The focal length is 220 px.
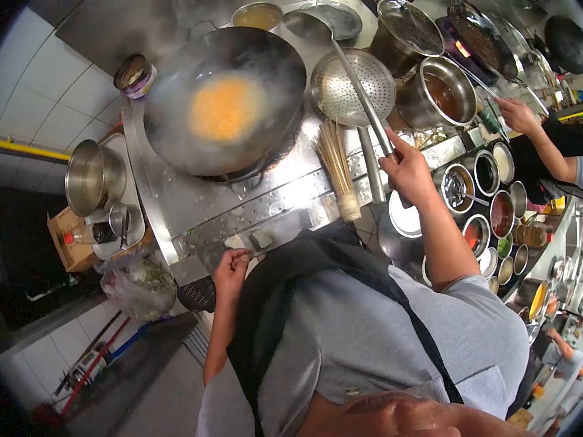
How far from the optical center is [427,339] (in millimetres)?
159

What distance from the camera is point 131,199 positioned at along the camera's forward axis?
65.8cm

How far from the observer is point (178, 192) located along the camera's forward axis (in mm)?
663

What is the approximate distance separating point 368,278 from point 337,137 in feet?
1.460

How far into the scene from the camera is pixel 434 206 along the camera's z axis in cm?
31.8

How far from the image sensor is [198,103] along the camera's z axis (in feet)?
1.761

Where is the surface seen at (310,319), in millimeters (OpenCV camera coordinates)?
(20, 114, 233)

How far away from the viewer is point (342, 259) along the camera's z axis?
31.5 centimetres

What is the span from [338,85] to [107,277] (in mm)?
1382

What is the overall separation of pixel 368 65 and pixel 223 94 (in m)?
0.452

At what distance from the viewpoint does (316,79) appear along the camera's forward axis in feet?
1.814

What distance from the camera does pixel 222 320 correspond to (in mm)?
414

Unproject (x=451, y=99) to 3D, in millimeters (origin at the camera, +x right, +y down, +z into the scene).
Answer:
(580, -429, 575)

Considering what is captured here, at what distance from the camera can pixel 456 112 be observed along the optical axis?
23.14 inches

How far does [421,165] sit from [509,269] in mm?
769

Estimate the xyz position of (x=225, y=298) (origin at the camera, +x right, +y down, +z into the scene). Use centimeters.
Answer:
(-13.6, 16.4, 42.7)
